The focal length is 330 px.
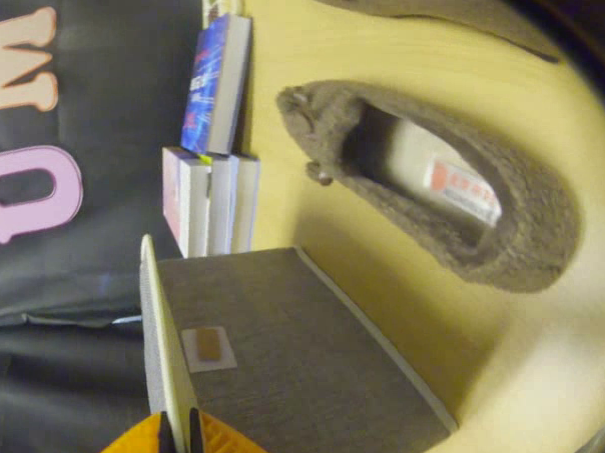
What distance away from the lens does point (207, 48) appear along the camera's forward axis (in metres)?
0.45

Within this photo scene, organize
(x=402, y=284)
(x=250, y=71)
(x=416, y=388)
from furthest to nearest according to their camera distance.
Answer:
(x=250, y=71) → (x=402, y=284) → (x=416, y=388)

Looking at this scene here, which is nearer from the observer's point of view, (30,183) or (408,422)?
(408,422)

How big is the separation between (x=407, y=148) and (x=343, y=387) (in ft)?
0.65

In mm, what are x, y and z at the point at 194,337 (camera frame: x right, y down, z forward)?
(-73, 89, 207)

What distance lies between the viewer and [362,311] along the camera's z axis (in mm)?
292

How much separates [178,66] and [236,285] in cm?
71.2

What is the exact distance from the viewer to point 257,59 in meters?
0.42

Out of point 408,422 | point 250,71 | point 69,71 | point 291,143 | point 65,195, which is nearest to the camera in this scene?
point 408,422

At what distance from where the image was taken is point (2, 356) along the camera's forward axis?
590mm

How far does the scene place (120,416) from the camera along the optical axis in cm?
59.5

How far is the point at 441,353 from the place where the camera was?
0.21 meters

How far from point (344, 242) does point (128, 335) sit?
0.85 m

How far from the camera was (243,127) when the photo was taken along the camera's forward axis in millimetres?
483

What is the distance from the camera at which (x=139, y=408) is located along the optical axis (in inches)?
25.09

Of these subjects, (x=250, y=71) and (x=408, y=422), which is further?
(x=250, y=71)

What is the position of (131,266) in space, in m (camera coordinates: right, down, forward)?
(-0.522, 0.133, 0.907)

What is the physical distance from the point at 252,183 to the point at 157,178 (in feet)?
1.60

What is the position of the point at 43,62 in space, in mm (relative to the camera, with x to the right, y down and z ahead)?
(-529, -508, 516)

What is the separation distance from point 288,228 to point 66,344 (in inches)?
33.27

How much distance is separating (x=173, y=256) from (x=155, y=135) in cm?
43.5

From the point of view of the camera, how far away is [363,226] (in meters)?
0.30

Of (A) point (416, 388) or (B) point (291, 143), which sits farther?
(B) point (291, 143)
